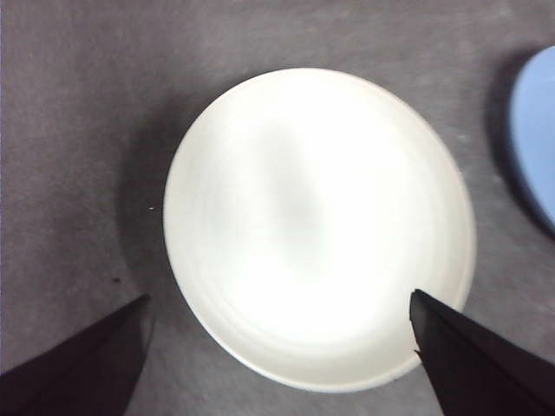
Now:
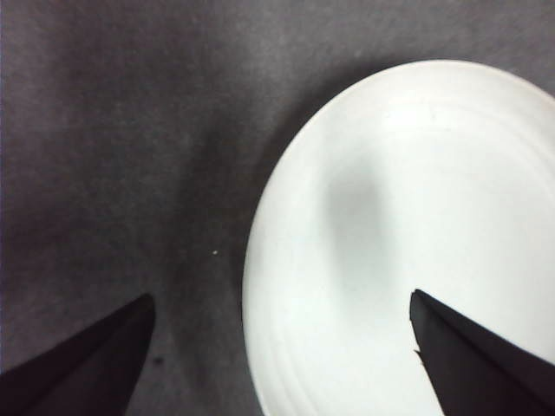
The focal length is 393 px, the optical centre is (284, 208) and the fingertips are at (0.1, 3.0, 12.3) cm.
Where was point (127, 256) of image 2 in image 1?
[90, 212]
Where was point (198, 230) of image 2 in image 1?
[138, 193]
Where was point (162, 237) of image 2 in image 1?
[113, 199]
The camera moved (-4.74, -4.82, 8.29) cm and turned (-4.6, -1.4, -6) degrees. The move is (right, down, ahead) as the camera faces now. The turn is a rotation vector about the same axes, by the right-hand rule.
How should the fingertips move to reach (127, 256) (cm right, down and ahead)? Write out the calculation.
Match in image 1: (90, 212)
Lens distortion: small
With the camera's turn undone = (90, 212) rotated by (4.6, 1.4, 6) degrees = (103, 161)
Disparity in y = 161 - 256 = -95 px
Pixels from centre = 161 - 208 = -47 px
Depth = (focal length × move down - pixels from centre × move ahead) / disparity = (393 × (-4.82) - (-47) × 8.29) / (-95) = (-1894.26 - (-389.63)) / (-95) = -1504.63 / (-95) = 15.8 cm
Right of the camera = (x - centre x) × depth / focal length = (127 - 284) × 15.8 / 393 = -6.3 cm
Down from the camera = (y - centre y) × depth / focal length = (256 - 208) × 15.8 / 393 = 1.9 cm
Offset = (right, down, depth) - fingertips = (-6.3, 1.9, 15.8) - (0.1, 3.0, 12.3) = (-6.4, -1.1, 3.5) cm
Between the fingers? no
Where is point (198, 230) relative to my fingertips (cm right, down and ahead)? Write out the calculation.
Match in image 1: (138, 193)
Lens distortion: small
With the camera's turn undone = (138, 193) rotated by (4.6, 1.4, 6) degrees = (152, 147)
Disparity in y = 147 - 230 = -83 px
Pixels from centre = 147 - 208 = -61 px
Depth = (focal length × move down - pixels from centre × move ahead) / disparity = (393 × (-4.82) - (-61) × 8.29) / (-83) = (-1894.26 - (-505.69)) / (-83) = -1388.57 / (-83) = 16.7 cm
Right of the camera = (x - centre x) × depth / focal length = (198 - 284) × 16.7 / 393 = -3.7 cm
Down from the camera = (y - centre y) × depth / focal length = (230 - 208) × 16.7 / 393 = 0.9 cm
Offset = (right, down, depth) - fingertips = (-3.7, 0.9, 16.7) - (0.1, 3.0, 12.3) = (-3.8, -2.1, 4.4) cm
Between the fingers? no
